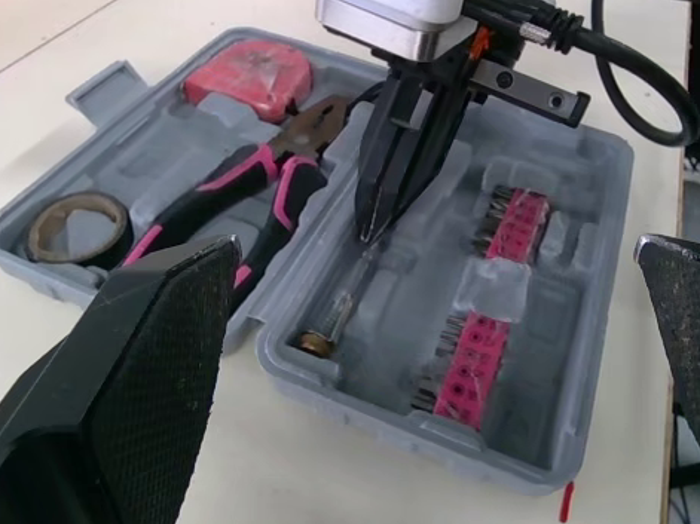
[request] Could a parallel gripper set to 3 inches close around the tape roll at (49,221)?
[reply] Yes
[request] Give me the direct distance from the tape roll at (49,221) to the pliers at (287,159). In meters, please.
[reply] Roughly 0.110 meters
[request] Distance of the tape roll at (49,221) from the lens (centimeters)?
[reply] Roughly 25.5 centimeters
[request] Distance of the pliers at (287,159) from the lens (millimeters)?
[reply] Roughly 294 millimeters
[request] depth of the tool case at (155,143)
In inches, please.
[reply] Roughly 11.7 inches
